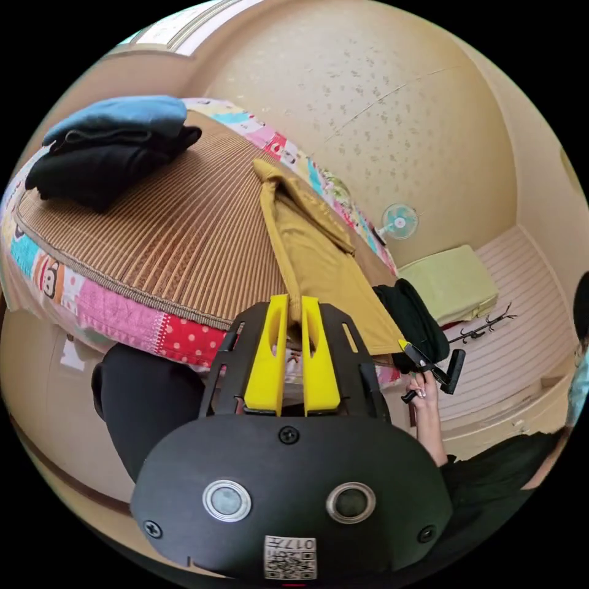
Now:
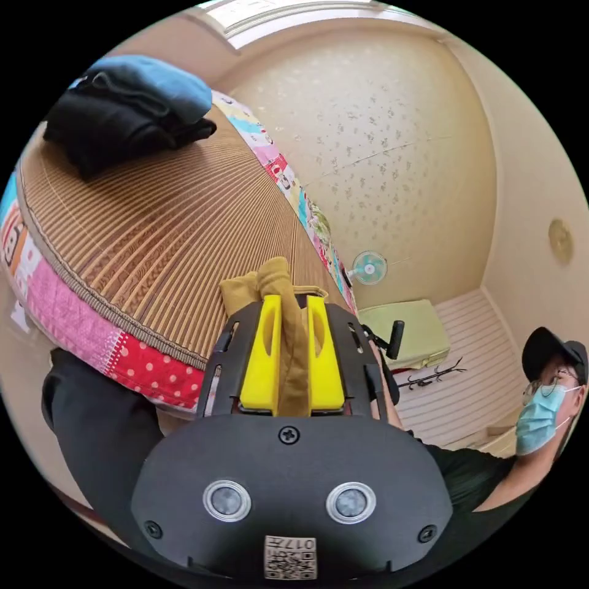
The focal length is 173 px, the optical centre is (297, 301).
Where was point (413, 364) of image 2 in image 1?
[464, 315]
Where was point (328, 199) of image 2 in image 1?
[338, 161]
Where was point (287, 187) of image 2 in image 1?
[292, 161]
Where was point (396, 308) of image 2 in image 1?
[436, 260]
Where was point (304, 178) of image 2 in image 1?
[308, 148]
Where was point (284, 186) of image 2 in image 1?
[289, 161]
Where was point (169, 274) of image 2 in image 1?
[196, 262]
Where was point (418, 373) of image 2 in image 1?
[470, 325]
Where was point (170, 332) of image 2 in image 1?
[205, 307]
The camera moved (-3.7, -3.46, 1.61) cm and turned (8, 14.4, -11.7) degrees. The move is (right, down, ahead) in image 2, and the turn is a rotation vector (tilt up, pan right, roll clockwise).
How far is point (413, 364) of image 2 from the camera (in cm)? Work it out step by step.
In image 1: (464, 315)
Lens distortion: too large to triangulate
Depth by eye ≈ 226.4 cm
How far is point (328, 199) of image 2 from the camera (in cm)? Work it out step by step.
In image 1: (338, 161)
Lens distortion: too large to triangulate
Depth by eye ≈ 163.1 cm
